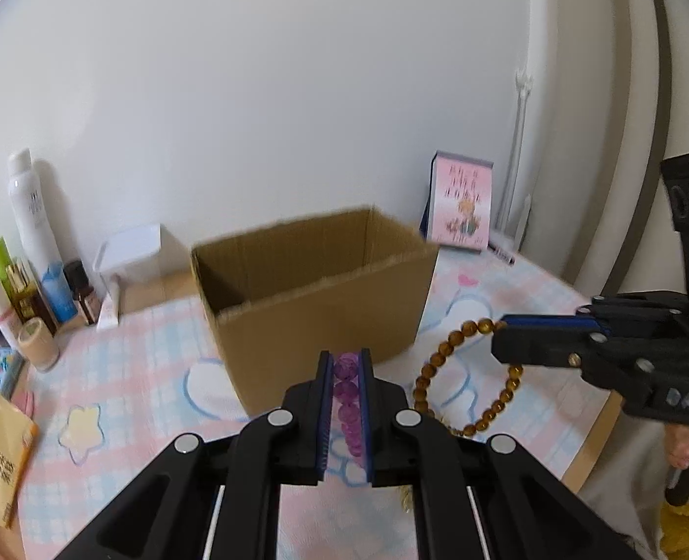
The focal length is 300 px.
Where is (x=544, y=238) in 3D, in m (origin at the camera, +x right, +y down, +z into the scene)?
(0.467, -0.100, 0.590)

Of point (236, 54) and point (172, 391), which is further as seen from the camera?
point (236, 54)

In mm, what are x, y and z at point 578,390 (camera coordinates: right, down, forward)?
(260, 121, 243)

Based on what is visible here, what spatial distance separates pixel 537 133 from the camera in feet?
1.883

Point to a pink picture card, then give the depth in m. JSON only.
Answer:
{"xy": [460, 201], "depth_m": 0.457}

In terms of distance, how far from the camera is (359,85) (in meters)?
0.405

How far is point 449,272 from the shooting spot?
421 mm

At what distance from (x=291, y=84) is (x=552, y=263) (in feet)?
2.200

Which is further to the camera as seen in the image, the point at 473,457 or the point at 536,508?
the point at 473,457

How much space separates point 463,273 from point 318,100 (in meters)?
0.336

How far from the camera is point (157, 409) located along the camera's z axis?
21.0 cm

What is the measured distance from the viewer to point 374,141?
471 mm

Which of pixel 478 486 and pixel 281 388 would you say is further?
pixel 281 388

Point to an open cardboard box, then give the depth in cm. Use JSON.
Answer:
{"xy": [314, 297], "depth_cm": 18.4}

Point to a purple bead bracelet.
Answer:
(346, 403)

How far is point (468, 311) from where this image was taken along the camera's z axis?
0.355 meters

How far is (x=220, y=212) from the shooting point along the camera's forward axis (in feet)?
1.324

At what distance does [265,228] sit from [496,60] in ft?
2.202

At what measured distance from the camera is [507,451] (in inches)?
2.29

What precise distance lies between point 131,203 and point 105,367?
217 mm

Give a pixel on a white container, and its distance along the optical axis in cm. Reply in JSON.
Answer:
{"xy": [132, 258], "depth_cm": 28.1}
